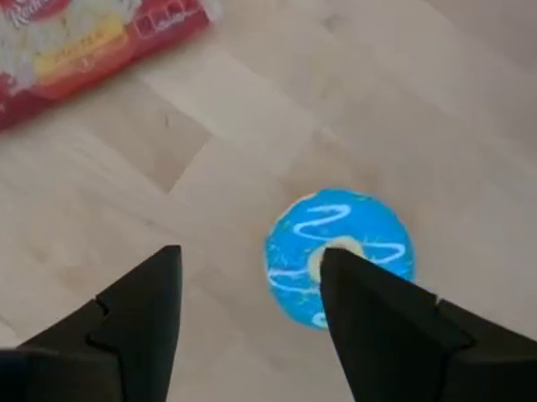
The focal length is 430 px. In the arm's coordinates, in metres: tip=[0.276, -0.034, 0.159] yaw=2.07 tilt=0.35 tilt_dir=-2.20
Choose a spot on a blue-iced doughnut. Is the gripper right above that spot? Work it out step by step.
Blue-iced doughnut: at (310, 234)
Going straight down, the gripper lands at: (266, 207)
Error right in the picture ≈ 0.026 m
Error up in the picture ≈ -0.013 m
Picture right, in the arm's axes = (cos(yaw), sin(yaw)) = (cos(2.07), sin(2.07)) = (-0.479, 0.878)
Picture up, in the arm's axes = (-sin(yaw), cos(yaw)) = (-0.878, -0.479)
Move = error right × picture right + error up × picture up = 0.026 × (-0.479, 0.878) + (-0.013) × (-0.878, -0.479) = (-0.001, 0.029) m
New position = tip + move = (0.276, -0.034) + (-0.001, 0.029) = (0.275, -0.005) m
Length of the move = √((-0.001)² + 0.029²) = 0.029 m
Lined up (within 0.02 m)? 0.029 ≥ 0.02, so no
